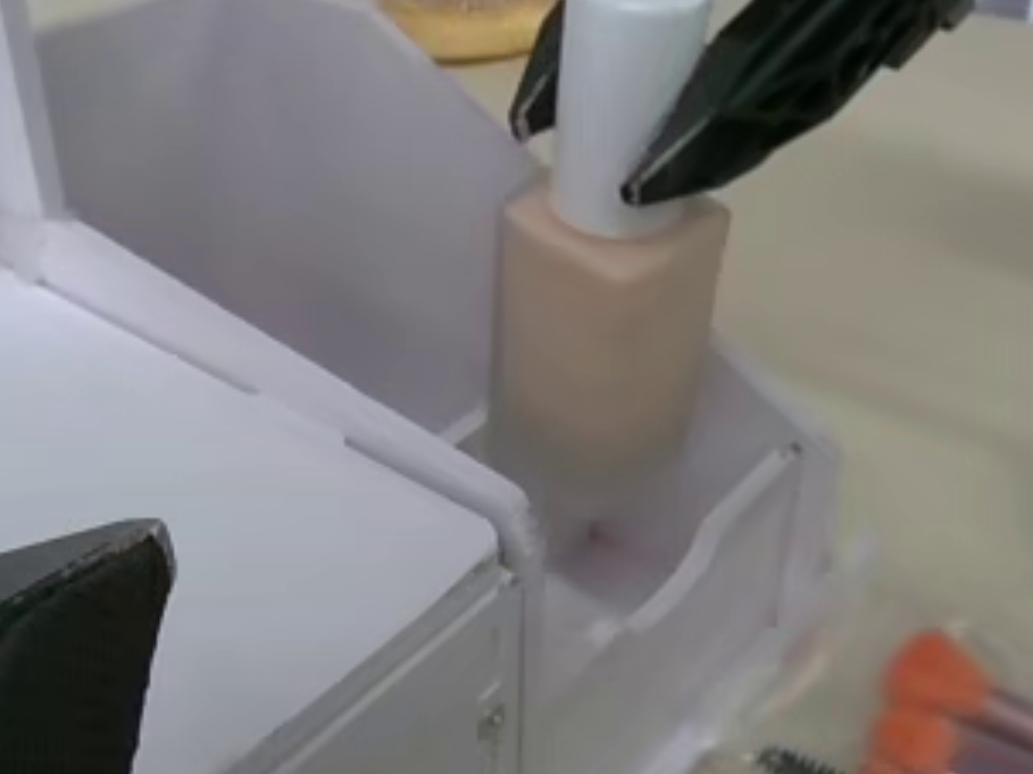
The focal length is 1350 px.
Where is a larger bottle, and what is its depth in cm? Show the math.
Location: (608, 284)
Edge pixels: (502, 219), (721, 256)
Apparent size = √((721 - 502)² + (256 - 219)²) = 222 px
Actual size ≈ 4.3 cm
Distance = focal length · actual size / apparent size = 1350 · 4.3 / 222 = 26.1 cm
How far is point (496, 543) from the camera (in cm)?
19.1
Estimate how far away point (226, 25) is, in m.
0.337
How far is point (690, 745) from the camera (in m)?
0.300
